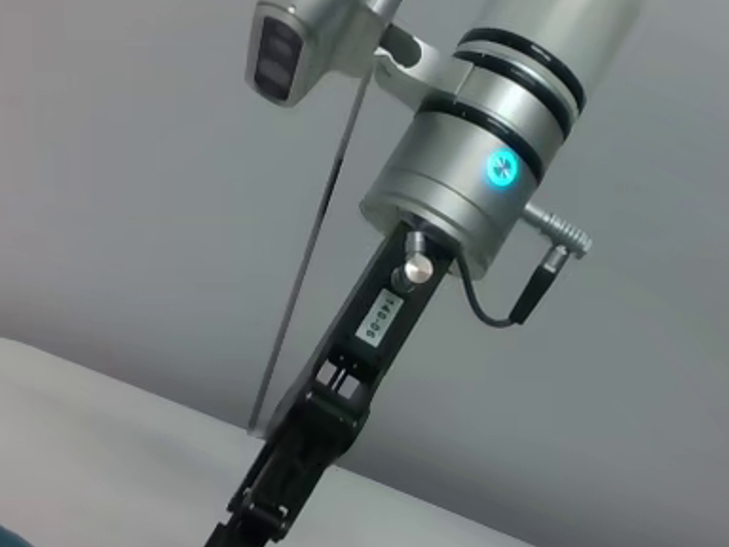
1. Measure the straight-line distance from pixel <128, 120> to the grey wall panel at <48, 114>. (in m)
They're about 0.062 m apart.
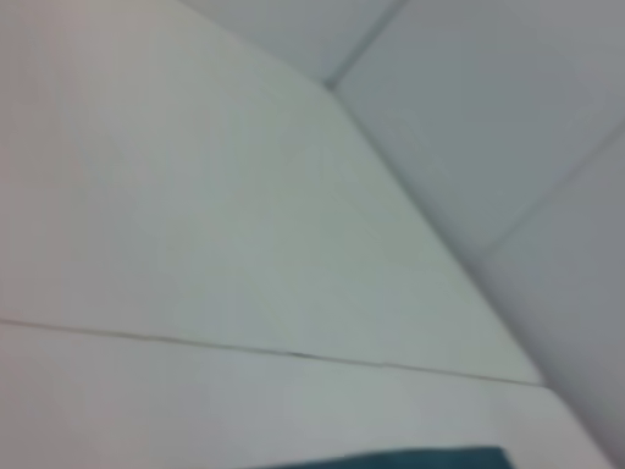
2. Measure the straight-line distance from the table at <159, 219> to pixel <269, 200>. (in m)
They're about 0.180 m apart.
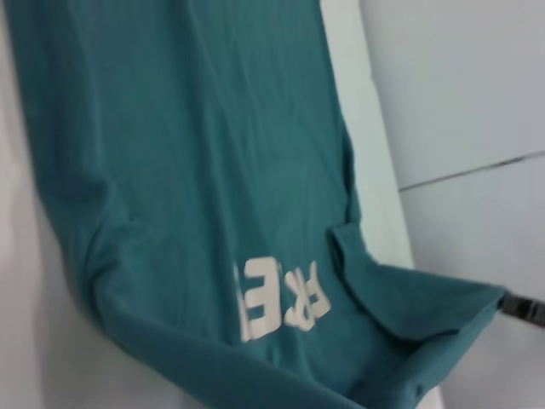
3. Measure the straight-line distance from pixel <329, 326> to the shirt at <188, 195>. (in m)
They're about 0.212 m apart.
